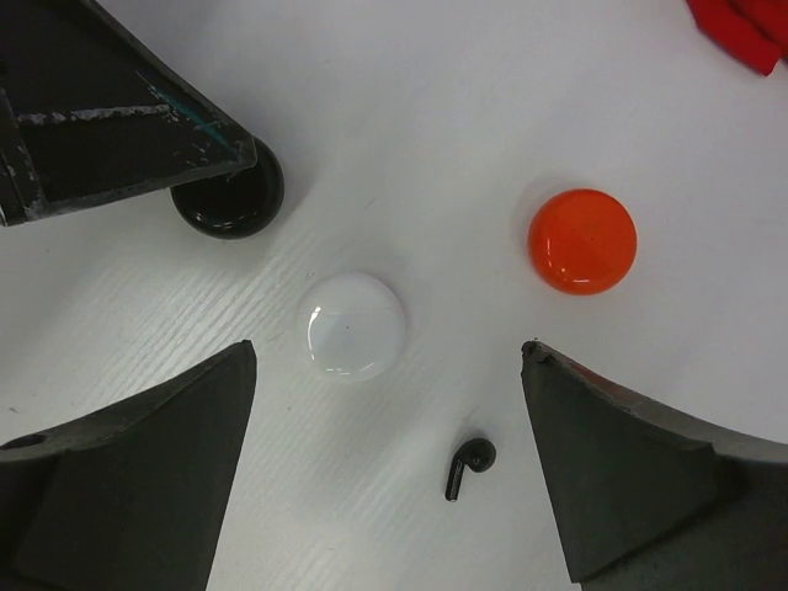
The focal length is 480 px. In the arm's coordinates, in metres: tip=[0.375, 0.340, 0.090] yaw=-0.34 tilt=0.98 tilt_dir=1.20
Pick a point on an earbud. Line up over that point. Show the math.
Earbud: pixel (474, 454)
Spot straight below the gripper: (381, 348)
Offset right in the picture: about 0.042 m
Offset up in the picture: about -0.048 m
Picture right, in the arm's axes = (cos(yaw), sin(yaw)) = (cos(-0.34), sin(-0.34)) = (0.943, -0.333)
Picture up, in the arm's axes = (-sin(yaw), cos(yaw)) = (0.333, 0.943)
Move = offset right * picture right + offset up * picture up = 0.042 * (0.943, -0.333) + (-0.048) * (0.333, 0.943) = (0.024, -0.059) m
New position = tip + move = (0.375, 0.340) + (0.024, -0.059) = (0.399, 0.281) m
Length of the move = sqrt(0.024^2 + (-0.059)^2) = 0.064 m
Lined up before moving (within 0.02 m)? 0.064 >= 0.02, so no
